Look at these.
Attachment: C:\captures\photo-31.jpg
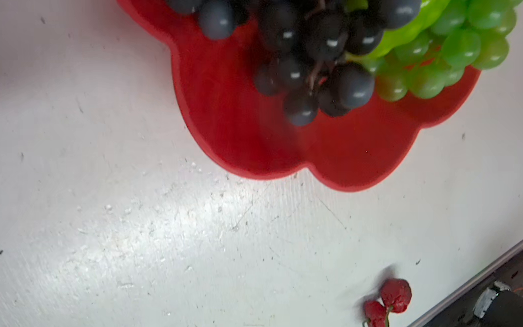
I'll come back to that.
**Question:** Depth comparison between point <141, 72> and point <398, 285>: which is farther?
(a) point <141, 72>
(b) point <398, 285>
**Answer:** (b)

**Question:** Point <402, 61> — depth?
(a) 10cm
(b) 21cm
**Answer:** (b)

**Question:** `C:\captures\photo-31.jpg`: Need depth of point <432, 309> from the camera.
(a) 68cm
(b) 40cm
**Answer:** (b)

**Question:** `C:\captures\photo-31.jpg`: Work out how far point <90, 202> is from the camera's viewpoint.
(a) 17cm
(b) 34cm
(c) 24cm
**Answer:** (a)

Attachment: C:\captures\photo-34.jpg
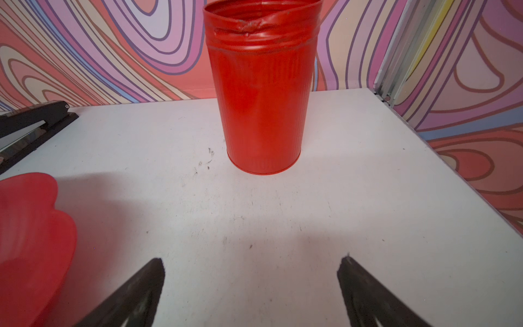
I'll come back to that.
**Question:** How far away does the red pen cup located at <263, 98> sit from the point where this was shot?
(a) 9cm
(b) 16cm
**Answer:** (b)

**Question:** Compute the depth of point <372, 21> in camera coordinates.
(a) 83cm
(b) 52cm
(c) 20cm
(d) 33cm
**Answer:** (d)

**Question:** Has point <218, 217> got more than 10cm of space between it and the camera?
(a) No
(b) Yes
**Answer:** (b)

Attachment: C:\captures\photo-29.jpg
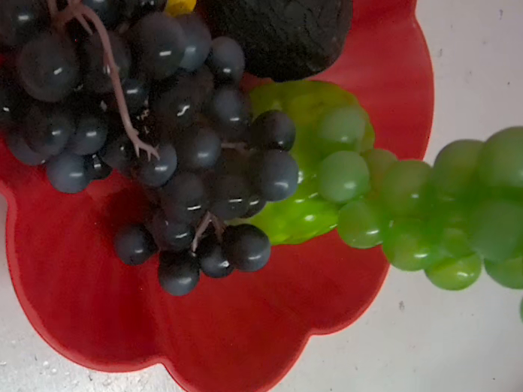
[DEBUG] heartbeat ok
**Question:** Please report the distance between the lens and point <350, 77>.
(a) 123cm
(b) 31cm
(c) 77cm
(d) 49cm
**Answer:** (b)

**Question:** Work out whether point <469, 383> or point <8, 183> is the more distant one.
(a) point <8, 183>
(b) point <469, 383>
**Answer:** (b)

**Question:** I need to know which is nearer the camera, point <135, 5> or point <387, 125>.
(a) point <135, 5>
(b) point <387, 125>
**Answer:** (a)

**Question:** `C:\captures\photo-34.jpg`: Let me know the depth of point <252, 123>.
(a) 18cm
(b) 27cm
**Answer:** (a)

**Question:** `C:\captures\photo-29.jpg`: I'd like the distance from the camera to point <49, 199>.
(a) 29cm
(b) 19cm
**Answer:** (b)

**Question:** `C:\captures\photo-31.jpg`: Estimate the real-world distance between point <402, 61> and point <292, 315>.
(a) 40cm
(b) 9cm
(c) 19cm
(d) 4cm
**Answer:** (c)

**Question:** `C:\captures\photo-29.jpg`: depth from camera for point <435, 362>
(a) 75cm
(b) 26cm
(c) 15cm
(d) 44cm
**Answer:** (d)

